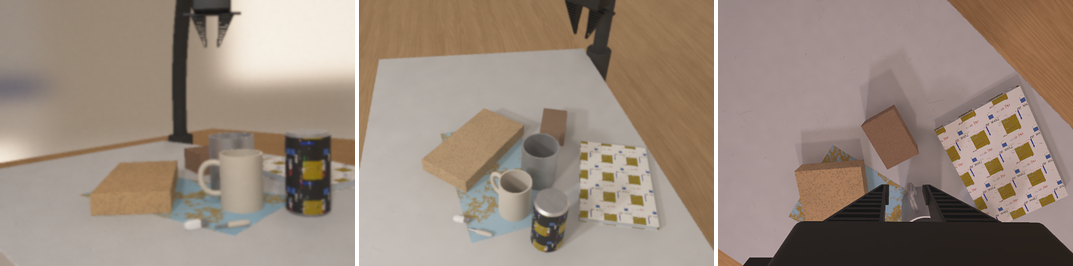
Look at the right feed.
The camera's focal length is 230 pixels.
* **depth to the book located at (1002, 157):** 43.1 cm.
* **camera depth of the point at (937, 6):** 38.3 cm.
* **the box located at (890, 137) camera depth:** 39.3 cm.
